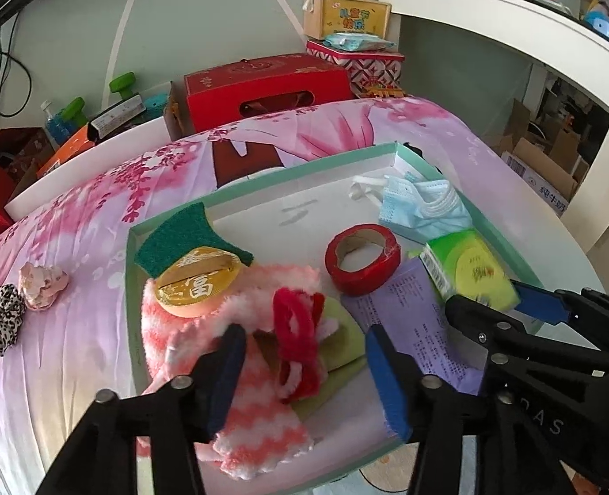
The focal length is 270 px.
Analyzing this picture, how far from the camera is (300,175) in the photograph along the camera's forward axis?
25.7 centimetres

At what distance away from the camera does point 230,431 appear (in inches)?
3.75

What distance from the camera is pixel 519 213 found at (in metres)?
0.24

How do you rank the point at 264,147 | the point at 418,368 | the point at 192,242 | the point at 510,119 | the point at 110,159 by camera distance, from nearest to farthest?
1. the point at 418,368
2. the point at 192,242
3. the point at 264,147
4. the point at 110,159
5. the point at 510,119

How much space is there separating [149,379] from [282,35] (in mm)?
800

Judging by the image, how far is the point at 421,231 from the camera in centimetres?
20.4

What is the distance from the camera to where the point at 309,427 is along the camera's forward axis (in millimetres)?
138

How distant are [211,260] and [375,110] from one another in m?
0.38

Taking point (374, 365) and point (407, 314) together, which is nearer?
point (374, 365)

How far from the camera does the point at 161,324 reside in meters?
0.13

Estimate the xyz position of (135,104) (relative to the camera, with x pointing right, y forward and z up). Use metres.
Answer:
(-0.349, 0.429, 0.303)

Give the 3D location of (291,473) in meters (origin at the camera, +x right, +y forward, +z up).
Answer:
(-0.007, 0.119, -0.132)

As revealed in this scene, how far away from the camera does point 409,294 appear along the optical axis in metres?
0.16

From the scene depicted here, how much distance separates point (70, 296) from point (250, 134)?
1.010ft

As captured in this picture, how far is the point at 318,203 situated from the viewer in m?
0.25

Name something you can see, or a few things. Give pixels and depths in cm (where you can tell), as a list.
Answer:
- pink flowered bedspread (84, 239): 24.8 cm
- leopard-print fabric scrunchie (2, 317)
- shallow mint-rimmed cardboard box (393, 149): 27.8 cm
- pink-and-white striped fleece cloth (261, 417): 11.1 cm

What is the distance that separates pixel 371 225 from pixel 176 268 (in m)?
0.14

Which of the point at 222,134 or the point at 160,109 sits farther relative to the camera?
the point at 160,109
